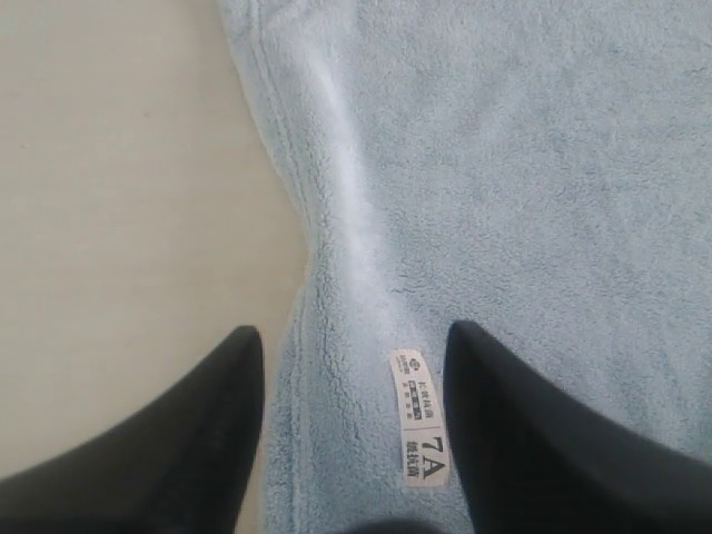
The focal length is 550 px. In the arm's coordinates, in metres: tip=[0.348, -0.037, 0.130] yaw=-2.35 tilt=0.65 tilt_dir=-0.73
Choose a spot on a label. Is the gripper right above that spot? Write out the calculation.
Label: pixel (428, 427)
Going straight down, the gripper lands at: (370, 397)
Offset right in the image ≈ 0.028 m
Offset up in the image ≈ -0.014 m
Image right, in the arm's axes = (cos(yaw), sin(yaw)) = (cos(-2.35), sin(-2.35)) = (-0.703, -0.711)
Image up, in the arm's axes = (-sin(yaw), cos(yaw)) = (0.711, -0.703)
Move = offset right × image right + offset up × image up = 0.028 × (-0.703, -0.711) + (-0.014) × (0.711, -0.703) = (-0.030, -0.010) m
Goal = tip + move = (0.348, -0.037) + (-0.030, -0.010) = (0.318, -0.047) m
Distance to move = √((-0.030)² + (-0.010)²) = 0.032 m
Lined up (within 0.02 m)? 0.032 ≥ 0.02, so no
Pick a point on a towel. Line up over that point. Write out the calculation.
Towel: pixel (493, 164)
Going straight down, the gripper lands at: (370, 397)
Offset right in the image ≈ 0.067 m
Offset up in the image ≈ 0.121 m
Image right, in the arm's axes = (cos(yaw), sin(yaw)) = (cos(-2.35), sin(-2.35)) = (-0.703, -0.711)
Image up, in the arm's axes = (-sin(yaw), cos(yaw)) = (0.711, -0.703)
Move = offset right × image right + offset up × image up = 0.067 × (-0.703, -0.711) + 0.121 × (0.711, -0.703) = (0.039, -0.133) m
Goal = tip + move = (0.348, -0.037) + (0.039, -0.133) = (0.387, -0.170) m
Distance to move = √(0.039² + (-0.133)²) = 0.139 m
Lined up already (within 0.02 m)? 0.139 ≥ 0.02, so no
